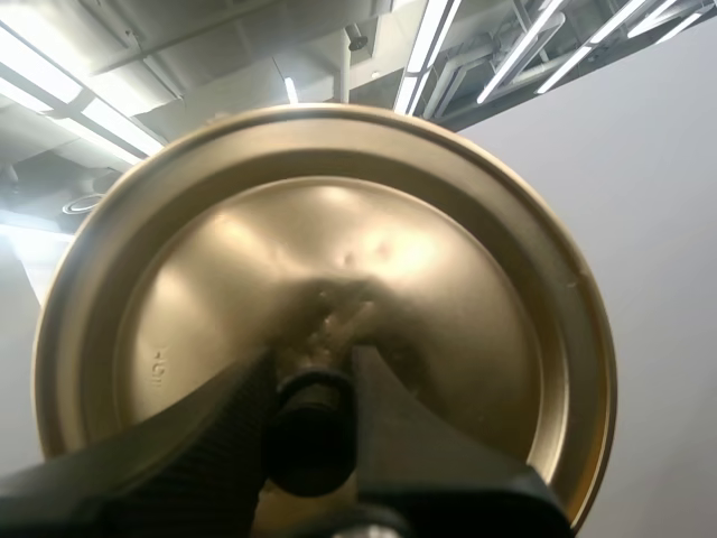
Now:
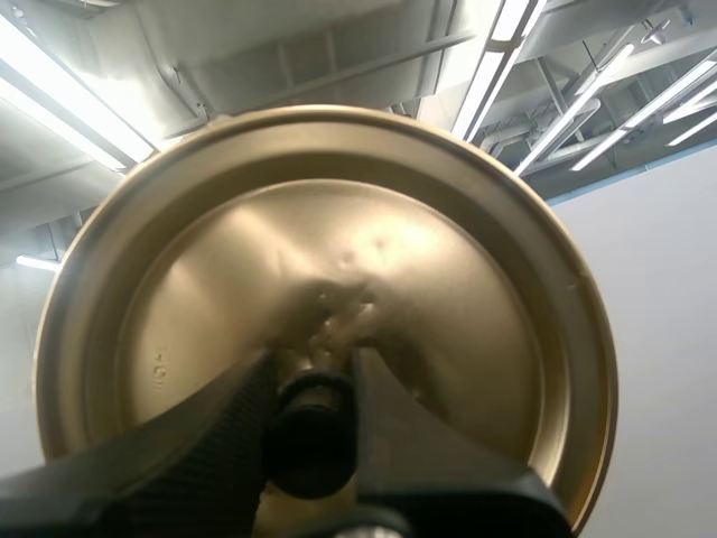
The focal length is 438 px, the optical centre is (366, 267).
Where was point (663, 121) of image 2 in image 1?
[628, 36]
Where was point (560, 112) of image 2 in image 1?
[524, 29]
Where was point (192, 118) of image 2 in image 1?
[122, 48]
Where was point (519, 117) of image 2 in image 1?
[482, 37]
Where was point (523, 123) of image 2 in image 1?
[486, 44]
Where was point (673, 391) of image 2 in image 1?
[645, 298]
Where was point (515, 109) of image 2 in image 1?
[478, 28]
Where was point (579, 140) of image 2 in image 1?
[544, 60]
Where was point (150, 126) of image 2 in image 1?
[74, 60]
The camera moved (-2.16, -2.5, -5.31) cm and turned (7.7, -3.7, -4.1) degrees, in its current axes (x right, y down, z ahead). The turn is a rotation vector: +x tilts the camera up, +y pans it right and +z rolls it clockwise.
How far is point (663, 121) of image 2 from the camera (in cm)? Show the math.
Same point in image 1: (628, 36)
Lens distortion: small
With the camera's turn undone = (628, 36) rotated by (-7.7, 3.7, 4.1) degrees = (665, 118)
Disparity in y = 118 - 121 = -3 px, too small to triangulate
Estimated depth ≈ 498.4 cm
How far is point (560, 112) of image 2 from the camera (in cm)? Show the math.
Same point in image 1: (524, 29)
Lens distortion: small
With the camera's turn undone = (524, 29) rotated by (-7.7, 3.7, 4.1) degrees = (560, 108)
Disparity in y = 108 - 112 = -4 px, too small to triangulate
Estimated depth ≈ 383.9 cm
